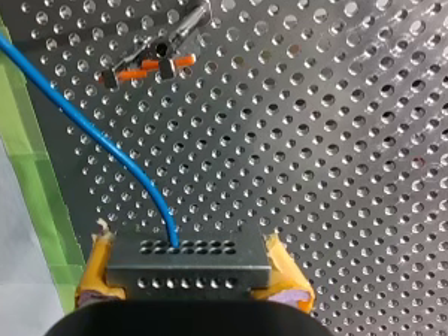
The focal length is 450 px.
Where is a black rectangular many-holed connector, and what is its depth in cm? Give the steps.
Pixel: (217, 268)
Edge pixels: (108, 265), (269, 265)
Span in the image = 269 - 108 = 161 px
Physical span ~ 4.1 cm
Depth = focal length * physical span / span in the image = 450 * 4.1 / 161 = 11.5 cm
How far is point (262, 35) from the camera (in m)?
0.320
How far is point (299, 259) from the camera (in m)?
0.407
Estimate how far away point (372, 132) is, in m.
0.341
